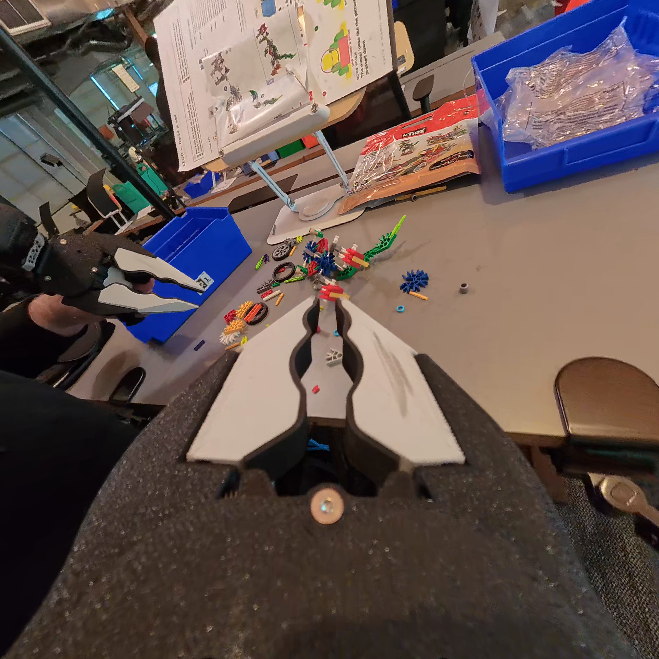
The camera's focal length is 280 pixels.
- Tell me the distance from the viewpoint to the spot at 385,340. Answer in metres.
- The depth is 0.102 metres.
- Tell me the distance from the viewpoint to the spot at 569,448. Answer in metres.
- The depth is 0.219 metres.
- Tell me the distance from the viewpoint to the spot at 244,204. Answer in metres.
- The depth is 0.831 metres.
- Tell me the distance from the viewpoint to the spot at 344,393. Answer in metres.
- The depth is 0.312 metres.
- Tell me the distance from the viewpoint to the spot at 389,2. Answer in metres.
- The depth is 0.357 metres.
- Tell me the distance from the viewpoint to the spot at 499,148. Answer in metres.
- The depth is 0.356 metres.
